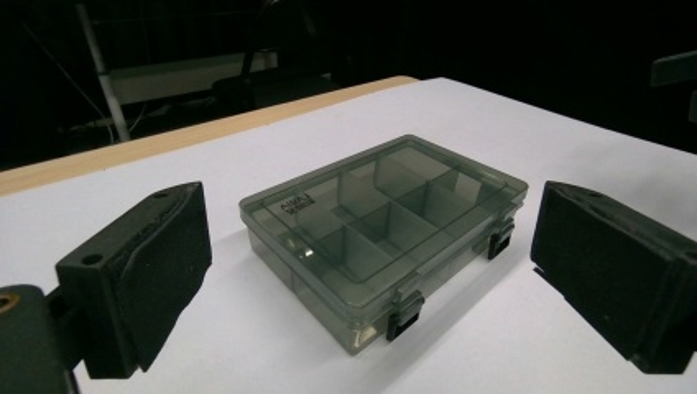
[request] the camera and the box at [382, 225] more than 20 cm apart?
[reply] yes
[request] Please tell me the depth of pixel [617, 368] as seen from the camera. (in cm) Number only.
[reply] 22.2
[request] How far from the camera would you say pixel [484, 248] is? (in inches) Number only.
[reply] 11.6
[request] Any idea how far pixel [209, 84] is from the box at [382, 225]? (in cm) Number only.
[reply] 161.1
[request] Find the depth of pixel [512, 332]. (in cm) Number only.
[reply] 24.0
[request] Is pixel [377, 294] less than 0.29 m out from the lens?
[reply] yes
